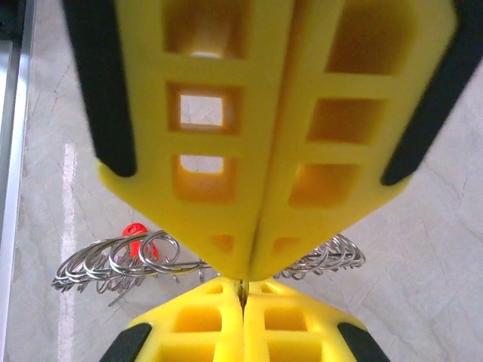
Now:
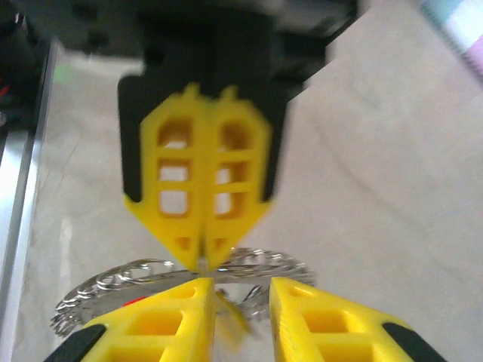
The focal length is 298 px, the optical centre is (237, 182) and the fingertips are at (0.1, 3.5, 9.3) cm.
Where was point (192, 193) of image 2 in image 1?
[239, 161]
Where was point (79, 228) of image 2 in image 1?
[81, 158]
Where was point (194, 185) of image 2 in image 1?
[245, 145]
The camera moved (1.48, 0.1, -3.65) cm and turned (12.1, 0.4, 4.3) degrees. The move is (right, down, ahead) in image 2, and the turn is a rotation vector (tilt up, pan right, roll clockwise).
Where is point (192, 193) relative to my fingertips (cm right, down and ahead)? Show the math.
Match in image 1: (239, 161)
Lens distortion: small
Without the rotation = (239, 161) rotated by (-12.1, -0.4, -4.3) degrees = (238, 224)
Shift in x = 238 - 192 = 46 px
Pixels from centre = 238 - 237 = 1 px
Depth = (focal length * move right - pixels from centre * move ahead) / shift = (298 * 1.48 - 1 * (-3.65)) / 46 = (441.04 - (-3.65)) / 46 = 444.69 / 46 = 9.7 cm
Right of the camera = (x - centre x) * depth / focal length = (192 - 237) * 9.7 / 298 = -1.5 cm
Down from the camera = (y - centre y) * depth / focal length = (193 - 182) * 9.7 / 298 = 0.4 cm
Offset = (right, down, depth) - fingertips = (-1.5, 0.4, 9.7) - (0.1, 3.5, 9.3) = (-1.6, -3.1, 0.4) cm
Would the fingertips close on that exact spot? no
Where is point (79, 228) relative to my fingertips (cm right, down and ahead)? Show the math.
Match in image 1: (81, 158)
Lens distortion: small
Without the rotation = (81, 158) rotated by (-12.1, -0.4, -4.3) degrees = (78, 233)
Shift in y = 233 - 228 = 5 px, too small to triangulate
Estimated depth: about 30.2 cm
Right of the camera: about -16.2 cm
Down from the camera: about 4.8 cm
Offset = (right, down, depth) - fingertips = (-16.2, 4.8, 30.2) - (0.1, 3.5, 9.3) = (-16.3, 1.3, 20.9) cm
Would the fingertips close on that exact spot? no
